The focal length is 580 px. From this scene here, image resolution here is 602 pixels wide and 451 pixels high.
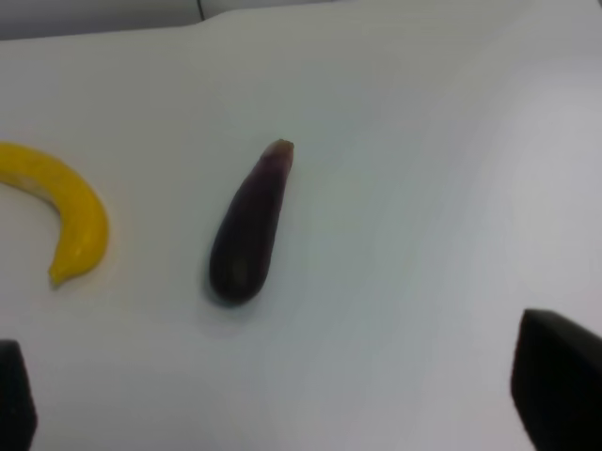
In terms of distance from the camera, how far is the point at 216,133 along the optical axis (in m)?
0.519

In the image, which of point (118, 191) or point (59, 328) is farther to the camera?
point (118, 191)

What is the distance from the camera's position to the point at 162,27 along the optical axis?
2.119ft

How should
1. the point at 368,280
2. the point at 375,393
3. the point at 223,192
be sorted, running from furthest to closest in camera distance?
the point at 223,192
the point at 368,280
the point at 375,393

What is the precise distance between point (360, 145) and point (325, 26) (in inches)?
6.59

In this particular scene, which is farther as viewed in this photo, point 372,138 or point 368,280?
point 372,138

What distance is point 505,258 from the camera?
432mm

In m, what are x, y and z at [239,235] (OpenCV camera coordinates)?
(-0.048, -0.002, 0.412)

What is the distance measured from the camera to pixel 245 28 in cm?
60.3

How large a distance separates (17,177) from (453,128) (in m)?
0.369

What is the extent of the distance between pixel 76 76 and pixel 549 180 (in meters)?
0.449

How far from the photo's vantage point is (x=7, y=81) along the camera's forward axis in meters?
0.573

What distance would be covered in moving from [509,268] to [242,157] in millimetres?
238

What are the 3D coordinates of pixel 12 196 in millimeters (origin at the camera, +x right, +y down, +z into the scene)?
(-247, -34, 489)

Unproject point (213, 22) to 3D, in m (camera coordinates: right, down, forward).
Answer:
(-0.097, -0.226, 0.609)

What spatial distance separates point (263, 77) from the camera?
1.832 ft

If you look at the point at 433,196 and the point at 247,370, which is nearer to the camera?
the point at 247,370

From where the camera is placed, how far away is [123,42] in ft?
1.962

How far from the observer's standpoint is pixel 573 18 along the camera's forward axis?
0.592 metres

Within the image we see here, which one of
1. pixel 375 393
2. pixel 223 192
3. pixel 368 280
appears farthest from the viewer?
pixel 223 192

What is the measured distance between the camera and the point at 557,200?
46.1cm

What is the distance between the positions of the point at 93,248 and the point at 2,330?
8.5 cm

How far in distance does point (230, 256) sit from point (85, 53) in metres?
0.325
